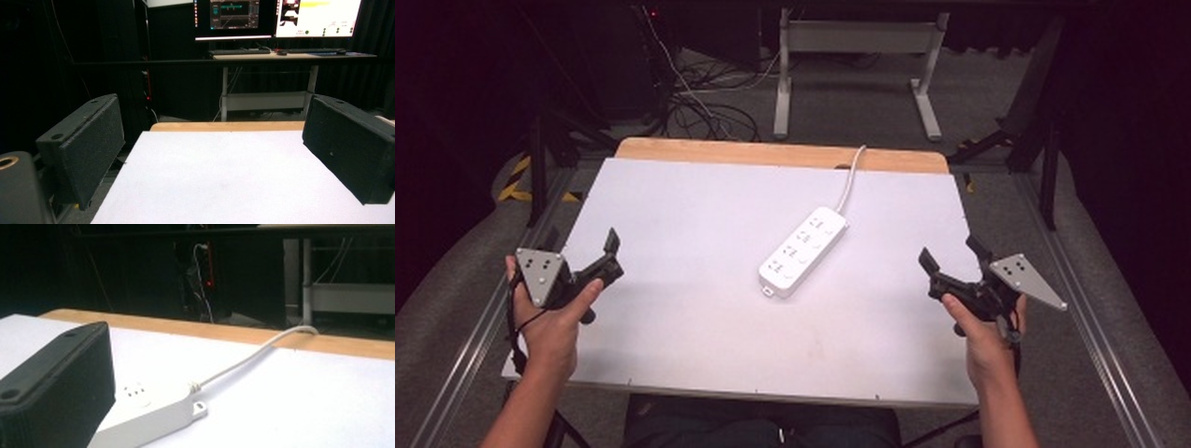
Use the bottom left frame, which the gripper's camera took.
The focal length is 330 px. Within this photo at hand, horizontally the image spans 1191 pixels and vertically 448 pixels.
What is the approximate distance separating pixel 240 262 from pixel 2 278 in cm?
141.0

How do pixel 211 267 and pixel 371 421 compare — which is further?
pixel 211 267

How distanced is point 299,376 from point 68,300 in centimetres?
149.9

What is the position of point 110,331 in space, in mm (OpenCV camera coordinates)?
(-148, -9, 586)

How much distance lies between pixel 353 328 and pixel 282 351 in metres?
1.818

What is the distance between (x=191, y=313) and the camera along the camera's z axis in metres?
2.210

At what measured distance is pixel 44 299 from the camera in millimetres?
1617

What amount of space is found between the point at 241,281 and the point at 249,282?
70 millimetres

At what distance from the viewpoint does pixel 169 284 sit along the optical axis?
1.820 m

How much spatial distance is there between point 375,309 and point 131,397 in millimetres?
1686

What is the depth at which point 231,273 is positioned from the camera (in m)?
2.365

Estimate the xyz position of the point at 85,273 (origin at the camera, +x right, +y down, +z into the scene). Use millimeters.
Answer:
(-545, -312, 1665)

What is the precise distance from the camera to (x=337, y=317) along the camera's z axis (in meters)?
2.045

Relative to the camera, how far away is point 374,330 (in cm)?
199.0

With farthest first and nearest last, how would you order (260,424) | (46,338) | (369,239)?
(369,239) > (46,338) > (260,424)

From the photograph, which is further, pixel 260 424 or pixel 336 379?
pixel 336 379

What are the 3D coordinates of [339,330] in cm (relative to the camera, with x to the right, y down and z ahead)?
(89.0, -3.8, 201.3)

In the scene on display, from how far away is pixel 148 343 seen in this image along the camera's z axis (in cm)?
52.1

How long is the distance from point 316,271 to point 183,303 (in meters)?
0.901

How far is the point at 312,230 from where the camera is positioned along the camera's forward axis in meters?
1.046

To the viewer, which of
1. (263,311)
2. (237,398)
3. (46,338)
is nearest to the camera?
(237,398)

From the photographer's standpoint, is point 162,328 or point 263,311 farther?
point 263,311

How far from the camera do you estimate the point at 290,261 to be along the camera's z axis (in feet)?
6.547
